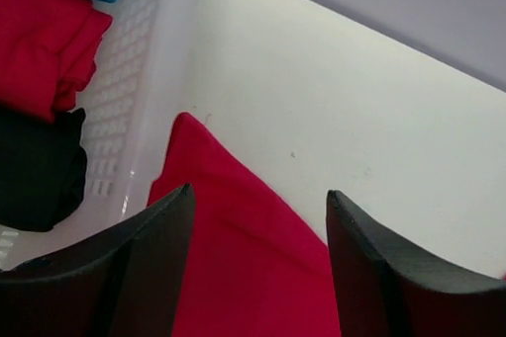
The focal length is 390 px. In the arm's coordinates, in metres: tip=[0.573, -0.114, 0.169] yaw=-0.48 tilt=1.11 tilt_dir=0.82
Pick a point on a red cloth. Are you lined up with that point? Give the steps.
Red cloth: at (31, 35)
Where the gripper would land if it went straight down: (166, 203)
Offset right in the image ≈ -0.088 m
Offset up in the image ≈ 0.080 m
Image right, in the arm's axes = (cos(yaw), sin(yaw)) = (cos(-0.48), sin(-0.48)) = (0.887, -0.462)
Image up, in the arm's axes = (-sin(yaw), cos(yaw)) = (0.462, 0.887)
Move = offset right · image right + offset up · image up = -0.088 · (0.887, -0.462) + 0.080 · (0.462, 0.887) = (-0.041, 0.112) m
New position = tip + move = (0.573, -0.114) + (-0.041, 0.112) = (0.532, -0.002) m
Distance to move = √((-0.041)² + 0.112²) = 0.119 m
Lined up (within 0.02 m)? 0.119 ≥ 0.02, so no
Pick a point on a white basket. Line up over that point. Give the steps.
White basket: at (132, 99)
Where the gripper would land if it went straight down: (166, 203)
Offset right in the image ≈ -0.042 m
Offset up in the image ≈ 0.046 m
Image right, in the arm's axes = (cos(yaw), sin(yaw)) = (cos(-0.48), sin(-0.48)) = (0.887, -0.462)
Image up, in the arm's axes = (-sin(yaw), cos(yaw)) = (0.462, 0.887)
Move = offset right · image right + offset up · image up = -0.042 · (0.887, -0.462) + 0.046 · (0.462, 0.887) = (-0.016, 0.060) m
New position = tip + move = (0.573, -0.114) + (-0.016, 0.060) = (0.557, -0.054) m
Distance to move = √((-0.016)² + 0.060²) = 0.062 m
Lined up before the move (within 0.02 m)? 0.062 ≥ 0.02, so no
